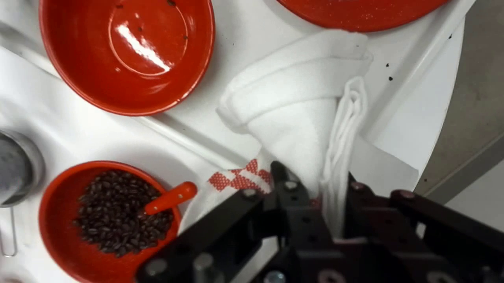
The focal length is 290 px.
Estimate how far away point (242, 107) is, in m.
0.15
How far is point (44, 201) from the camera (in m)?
0.33
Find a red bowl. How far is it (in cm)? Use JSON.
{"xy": [130, 46], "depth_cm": 31.8}
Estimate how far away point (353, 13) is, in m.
0.29
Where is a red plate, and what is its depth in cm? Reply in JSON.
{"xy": [363, 16], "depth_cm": 29.1}
